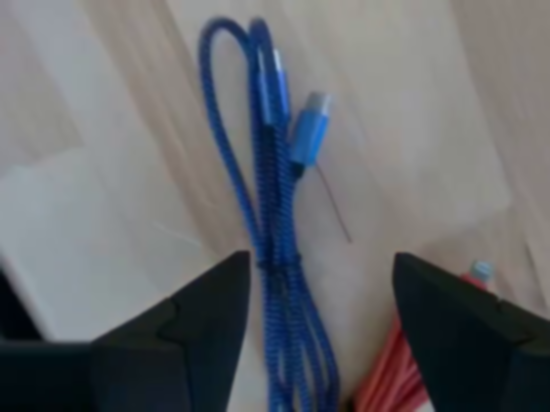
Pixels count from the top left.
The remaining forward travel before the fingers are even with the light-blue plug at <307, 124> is 1.3 inches.
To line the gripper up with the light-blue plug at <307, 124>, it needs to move 0.2 inches to the left.
